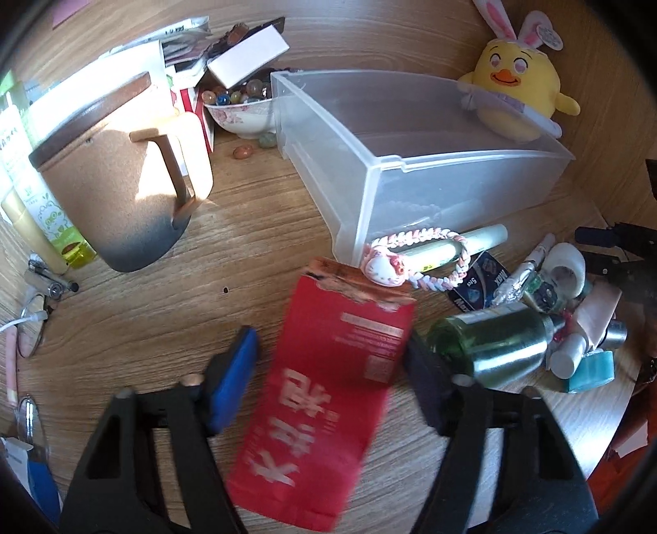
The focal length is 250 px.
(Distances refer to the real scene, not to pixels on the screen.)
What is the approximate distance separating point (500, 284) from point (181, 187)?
0.685 ft

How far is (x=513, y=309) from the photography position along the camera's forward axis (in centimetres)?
9.6

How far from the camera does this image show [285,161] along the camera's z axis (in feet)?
0.689

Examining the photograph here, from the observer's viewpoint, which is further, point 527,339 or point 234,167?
point 234,167

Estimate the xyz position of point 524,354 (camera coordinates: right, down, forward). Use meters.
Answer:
(0.085, 0.038, 0.081)

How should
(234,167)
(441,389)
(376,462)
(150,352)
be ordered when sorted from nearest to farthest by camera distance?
(441,389) → (376,462) → (150,352) → (234,167)

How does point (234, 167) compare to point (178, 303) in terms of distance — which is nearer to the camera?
point (178, 303)

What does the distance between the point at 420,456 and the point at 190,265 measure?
172 millimetres

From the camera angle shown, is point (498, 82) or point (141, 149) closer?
point (141, 149)

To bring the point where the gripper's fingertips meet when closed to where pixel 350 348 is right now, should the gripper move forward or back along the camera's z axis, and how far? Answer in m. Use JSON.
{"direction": "back", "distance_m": 0.031}

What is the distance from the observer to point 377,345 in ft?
0.325

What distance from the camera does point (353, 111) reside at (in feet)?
0.698

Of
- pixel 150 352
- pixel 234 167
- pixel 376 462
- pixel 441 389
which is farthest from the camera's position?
pixel 234 167

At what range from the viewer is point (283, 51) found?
0.554ft

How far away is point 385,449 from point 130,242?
18.0 centimetres

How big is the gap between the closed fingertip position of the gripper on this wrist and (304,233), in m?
0.067

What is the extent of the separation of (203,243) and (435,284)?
0.148 metres

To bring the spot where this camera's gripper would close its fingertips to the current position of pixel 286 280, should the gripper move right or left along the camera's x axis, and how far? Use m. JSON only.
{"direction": "left", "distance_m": 0.024}

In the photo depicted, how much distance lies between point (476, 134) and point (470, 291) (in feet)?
0.818

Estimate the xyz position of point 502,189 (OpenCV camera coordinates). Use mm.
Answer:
(119, -53, 138)

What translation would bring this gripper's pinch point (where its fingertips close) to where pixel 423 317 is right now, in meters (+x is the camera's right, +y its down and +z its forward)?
(0.053, -0.007, 0.002)

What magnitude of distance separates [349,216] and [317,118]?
0.169 ft

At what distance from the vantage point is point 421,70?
284mm

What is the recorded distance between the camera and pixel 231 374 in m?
0.080

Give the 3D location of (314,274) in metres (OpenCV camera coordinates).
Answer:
(-0.007, 0.003, 0.118)

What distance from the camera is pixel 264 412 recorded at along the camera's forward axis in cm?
9.1

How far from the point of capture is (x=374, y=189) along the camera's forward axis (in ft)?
0.291
